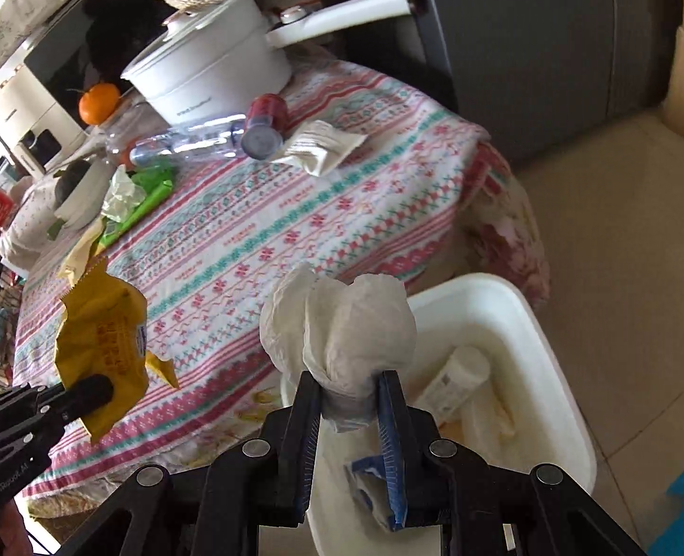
From this vantage point, how far off is point (595,366)?
Answer:
14.9 inches
Depth order question: does point (616,375) come after point (93,211) going away from the camera?
Answer:
no
I need to know which of point (536,379) and point (379,126) is farther from the camera.
Answer:
point (379,126)
Depth estimate for point (341,171), please.
Answer:
12.3 inches
I need the actual distance from point (595,366) to point (93,211), not the on-screen one.
Answer:
36.2 inches
Point (432,183) is how far from the camera?
Answer:
10.2 inches
Not the pixel distance, the real one: how far is point (616,375) from point (341,171)?
Answer:
19.2 inches
